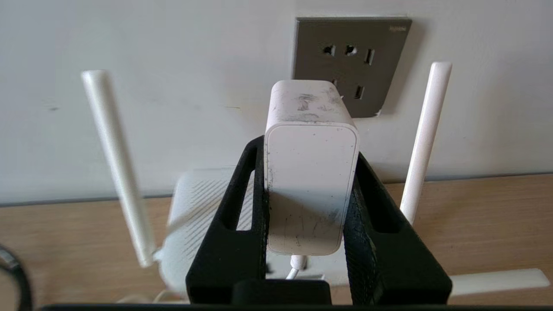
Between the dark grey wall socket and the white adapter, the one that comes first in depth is the white adapter.
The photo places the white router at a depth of 27.7 cm.
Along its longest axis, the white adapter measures 7.2 cm.
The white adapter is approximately 3.0 cm in width.
